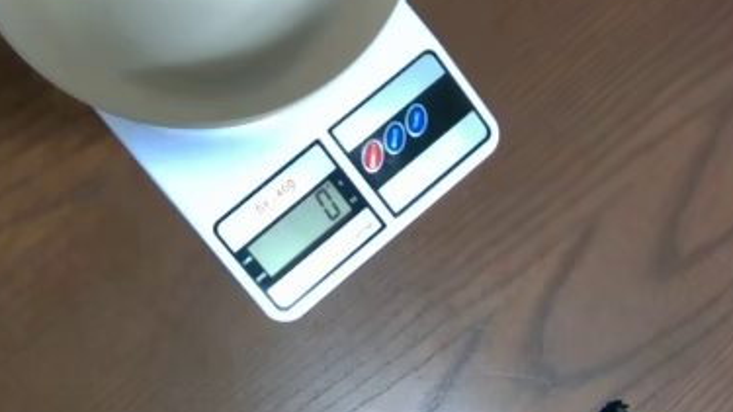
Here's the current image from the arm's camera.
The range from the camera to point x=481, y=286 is 34.2 cm.
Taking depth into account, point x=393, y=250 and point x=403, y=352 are 5.3 cm apart.
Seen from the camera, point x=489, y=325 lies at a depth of 34.1 cm.
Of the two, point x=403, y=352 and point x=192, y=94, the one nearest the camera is point x=192, y=94.
